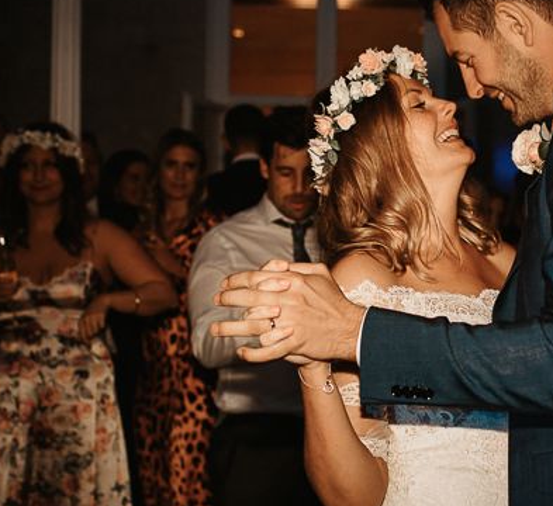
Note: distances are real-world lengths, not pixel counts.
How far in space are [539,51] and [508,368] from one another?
0.52 metres

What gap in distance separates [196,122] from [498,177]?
235cm

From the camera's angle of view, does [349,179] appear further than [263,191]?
No

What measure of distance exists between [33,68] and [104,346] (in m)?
5.52

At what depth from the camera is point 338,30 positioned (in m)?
9.86

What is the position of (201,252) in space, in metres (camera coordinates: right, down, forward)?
(-0.23, 0.00, 3.87)

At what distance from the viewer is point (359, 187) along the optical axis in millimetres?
2464

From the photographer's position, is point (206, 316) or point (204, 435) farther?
point (204, 435)

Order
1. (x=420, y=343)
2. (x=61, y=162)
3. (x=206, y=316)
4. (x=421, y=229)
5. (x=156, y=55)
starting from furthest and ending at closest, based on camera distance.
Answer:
(x=156, y=55) > (x=61, y=162) > (x=206, y=316) > (x=421, y=229) > (x=420, y=343)

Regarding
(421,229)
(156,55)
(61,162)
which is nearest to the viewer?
(421,229)

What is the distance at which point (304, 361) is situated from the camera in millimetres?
1733

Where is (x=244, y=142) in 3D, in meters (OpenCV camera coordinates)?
(-0.14, -0.46, 5.23)

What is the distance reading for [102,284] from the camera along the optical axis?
4307mm

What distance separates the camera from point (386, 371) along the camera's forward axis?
61.9 inches

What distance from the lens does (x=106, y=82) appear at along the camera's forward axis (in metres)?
9.25

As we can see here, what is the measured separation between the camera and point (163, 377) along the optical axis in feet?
16.5

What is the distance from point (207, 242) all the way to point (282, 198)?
0.88 feet

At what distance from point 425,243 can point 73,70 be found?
4039 mm

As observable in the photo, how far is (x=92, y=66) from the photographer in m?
9.26

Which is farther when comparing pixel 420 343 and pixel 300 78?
pixel 300 78

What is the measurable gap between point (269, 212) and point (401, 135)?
1449 millimetres

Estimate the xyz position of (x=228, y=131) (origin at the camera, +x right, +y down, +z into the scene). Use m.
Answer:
(-0.20, -0.51, 5.24)

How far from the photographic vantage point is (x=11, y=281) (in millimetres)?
4051
